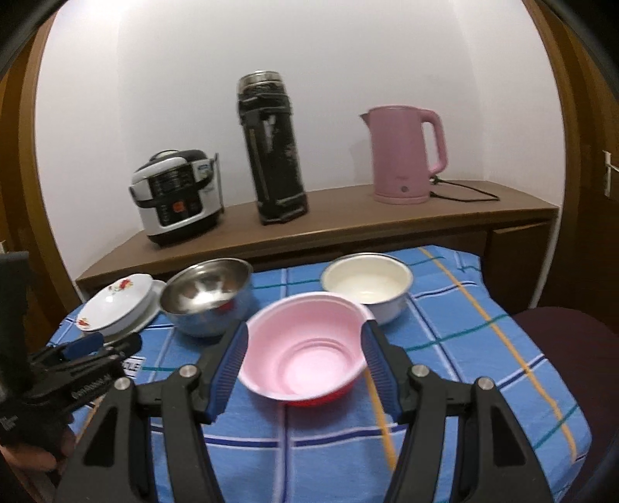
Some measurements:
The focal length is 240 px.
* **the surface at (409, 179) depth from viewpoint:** 0.459 m
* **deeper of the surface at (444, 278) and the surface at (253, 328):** the surface at (444, 278)
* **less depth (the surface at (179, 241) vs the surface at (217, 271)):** the surface at (217, 271)
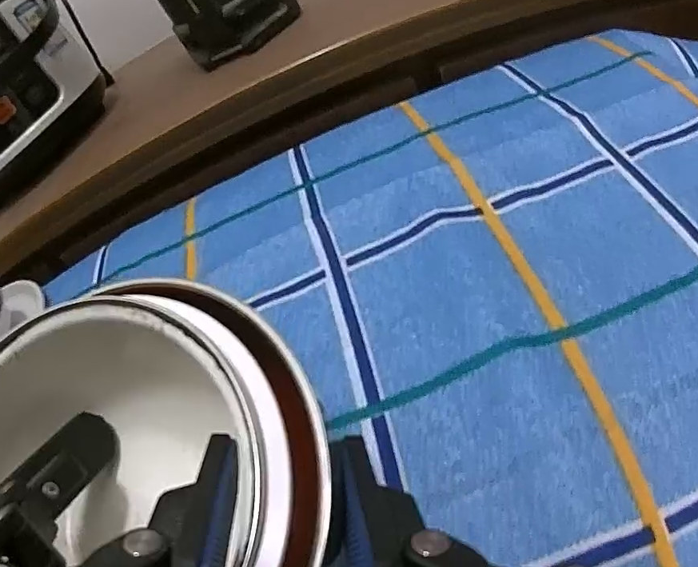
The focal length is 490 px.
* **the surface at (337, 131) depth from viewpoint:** 0.318 m
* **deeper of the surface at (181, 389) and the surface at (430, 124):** the surface at (430, 124)
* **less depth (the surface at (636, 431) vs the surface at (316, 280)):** the surface at (636, 431)
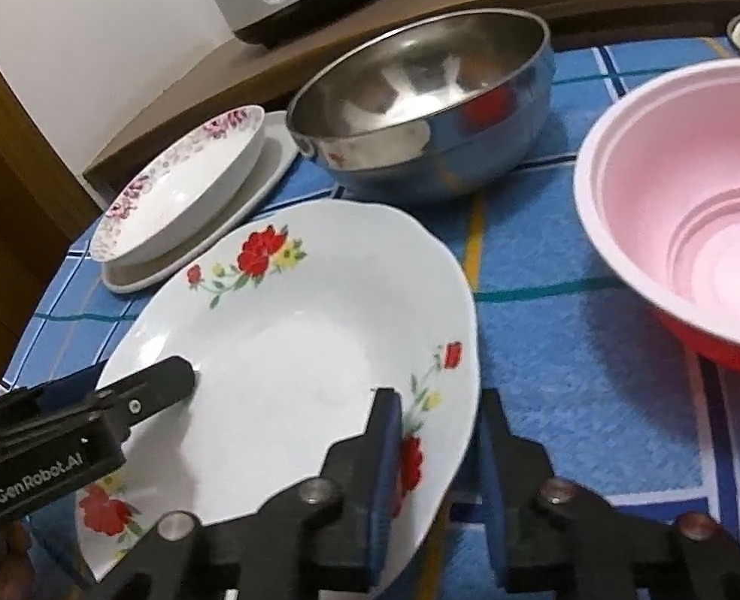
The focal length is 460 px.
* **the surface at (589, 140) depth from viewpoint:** 0.118 m
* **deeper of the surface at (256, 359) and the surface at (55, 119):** the surface at (55, 119)
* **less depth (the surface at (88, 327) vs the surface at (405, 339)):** the surface at (405, 339)
